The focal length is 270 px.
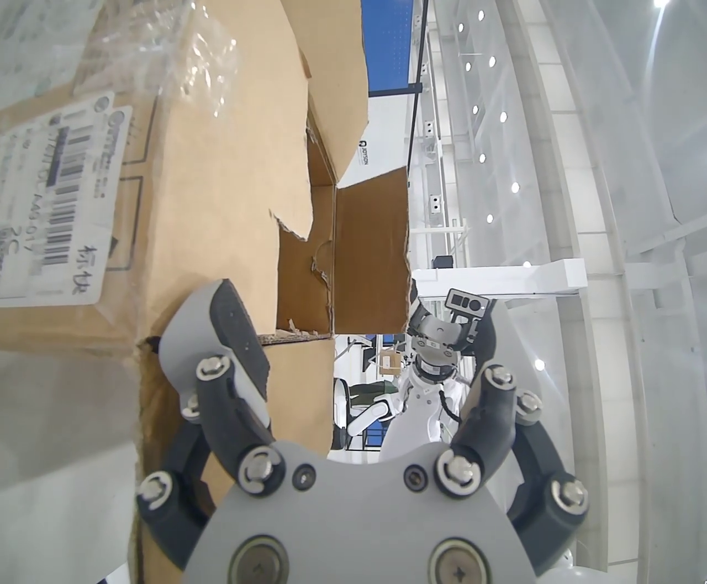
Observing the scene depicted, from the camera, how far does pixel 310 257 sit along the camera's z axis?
382 millimetres

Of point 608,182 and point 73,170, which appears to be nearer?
point 73,170

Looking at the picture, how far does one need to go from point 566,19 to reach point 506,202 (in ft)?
10.786

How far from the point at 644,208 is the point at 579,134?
1.735 meters

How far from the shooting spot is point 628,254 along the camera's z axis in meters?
3.885

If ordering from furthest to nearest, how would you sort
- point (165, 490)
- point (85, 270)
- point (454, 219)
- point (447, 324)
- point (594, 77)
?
point (454, 219) > point (594, 77) > point (447, 324) > point (85, 270) > point (165, 490)

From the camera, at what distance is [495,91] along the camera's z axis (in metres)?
5.278

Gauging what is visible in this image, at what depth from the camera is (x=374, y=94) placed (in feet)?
6.951

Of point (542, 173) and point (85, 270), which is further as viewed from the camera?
point (542, 173)

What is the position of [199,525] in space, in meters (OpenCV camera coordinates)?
(-0.039, 0.057, 0.060)

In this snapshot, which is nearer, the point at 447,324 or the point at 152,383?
the point at 152,383

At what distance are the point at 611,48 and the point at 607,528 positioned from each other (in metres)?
7.465

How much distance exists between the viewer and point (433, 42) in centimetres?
626.1

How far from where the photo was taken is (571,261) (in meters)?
4.214

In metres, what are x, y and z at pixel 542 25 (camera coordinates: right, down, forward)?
(3.440, -5.055, 4.460)

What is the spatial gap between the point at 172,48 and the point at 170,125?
0.035m

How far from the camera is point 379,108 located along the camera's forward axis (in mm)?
2258

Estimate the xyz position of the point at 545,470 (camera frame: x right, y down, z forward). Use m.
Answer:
(0.048, 0.047, 0.066)

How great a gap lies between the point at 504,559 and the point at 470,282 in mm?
5224

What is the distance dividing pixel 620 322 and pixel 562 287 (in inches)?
40.97

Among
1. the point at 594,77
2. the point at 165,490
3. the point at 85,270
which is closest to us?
the point at 165,490

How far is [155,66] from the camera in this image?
0.092 meters

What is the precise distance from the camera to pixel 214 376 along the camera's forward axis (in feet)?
0.240
